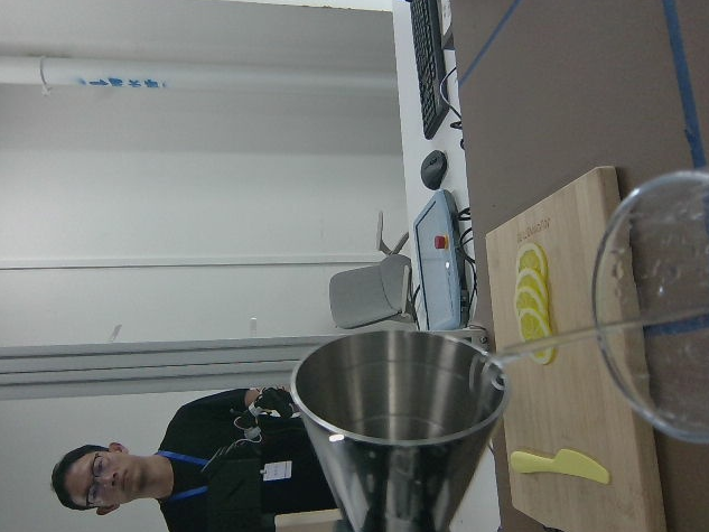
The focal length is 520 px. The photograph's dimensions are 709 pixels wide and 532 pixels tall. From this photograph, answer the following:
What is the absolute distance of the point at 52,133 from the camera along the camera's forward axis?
2579 mm

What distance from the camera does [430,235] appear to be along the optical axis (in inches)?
46.15

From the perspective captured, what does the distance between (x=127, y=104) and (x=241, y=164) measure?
644 millimetres

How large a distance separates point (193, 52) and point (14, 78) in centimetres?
78.6

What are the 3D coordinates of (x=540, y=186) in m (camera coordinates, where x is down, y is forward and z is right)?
(-0.086, 0.563, 0.201)

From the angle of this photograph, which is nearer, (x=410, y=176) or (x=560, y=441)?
(x=560, y=441)

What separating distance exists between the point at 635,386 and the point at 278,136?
2562 millimetres

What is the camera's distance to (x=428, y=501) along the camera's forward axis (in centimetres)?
18.3

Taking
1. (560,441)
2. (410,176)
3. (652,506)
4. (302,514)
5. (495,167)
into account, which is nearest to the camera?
(652,506)

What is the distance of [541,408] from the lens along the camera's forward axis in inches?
21.06

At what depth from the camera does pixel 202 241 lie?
260.1cm

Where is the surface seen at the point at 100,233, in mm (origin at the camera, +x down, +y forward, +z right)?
(-158, 2532, -1234)

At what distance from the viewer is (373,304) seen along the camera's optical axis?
2.22 m

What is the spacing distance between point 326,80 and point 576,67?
2122 millimetres

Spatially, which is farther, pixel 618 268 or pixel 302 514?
pixel 302 514

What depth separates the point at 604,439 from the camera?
436 millimetres

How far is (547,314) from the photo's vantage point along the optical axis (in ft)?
1.68

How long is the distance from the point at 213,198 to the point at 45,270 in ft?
2.79

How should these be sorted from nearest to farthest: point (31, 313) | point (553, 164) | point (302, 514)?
point (553, 164) → point (302, 514) → point (31, 313)

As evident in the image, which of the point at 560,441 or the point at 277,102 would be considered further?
the point at 277,102

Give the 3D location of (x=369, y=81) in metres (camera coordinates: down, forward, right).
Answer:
(-0.885, 2.501, 0.070)

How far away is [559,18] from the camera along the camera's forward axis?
1.705ft

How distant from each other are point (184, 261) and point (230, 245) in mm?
233
